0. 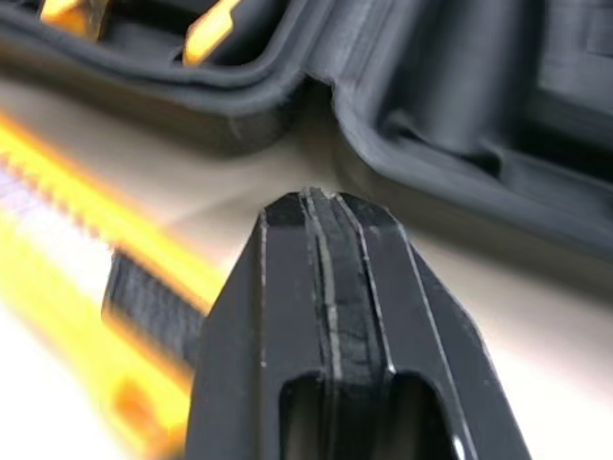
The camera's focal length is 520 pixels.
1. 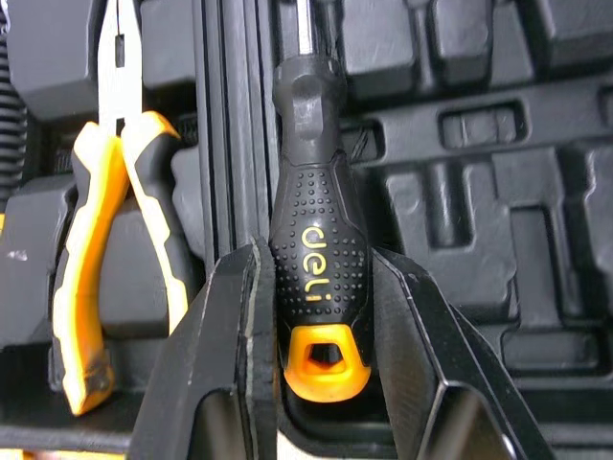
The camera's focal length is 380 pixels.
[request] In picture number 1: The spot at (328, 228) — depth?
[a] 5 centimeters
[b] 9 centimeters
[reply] [b]
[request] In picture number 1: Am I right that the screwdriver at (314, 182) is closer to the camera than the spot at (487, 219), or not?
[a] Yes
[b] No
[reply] [a]
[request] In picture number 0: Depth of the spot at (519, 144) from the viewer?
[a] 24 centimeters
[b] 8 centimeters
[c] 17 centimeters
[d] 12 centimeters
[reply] [d]
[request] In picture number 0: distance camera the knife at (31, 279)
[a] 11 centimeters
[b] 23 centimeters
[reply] [a]
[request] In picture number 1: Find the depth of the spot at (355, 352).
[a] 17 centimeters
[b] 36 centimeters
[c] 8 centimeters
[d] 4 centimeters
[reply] [c]
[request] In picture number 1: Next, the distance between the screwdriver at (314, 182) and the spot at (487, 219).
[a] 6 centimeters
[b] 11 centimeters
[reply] [a]
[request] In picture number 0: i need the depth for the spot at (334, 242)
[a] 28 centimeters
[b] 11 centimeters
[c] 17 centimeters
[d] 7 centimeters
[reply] [d]
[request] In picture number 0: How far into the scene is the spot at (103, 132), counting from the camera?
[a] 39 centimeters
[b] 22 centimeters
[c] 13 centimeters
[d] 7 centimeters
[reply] [c]
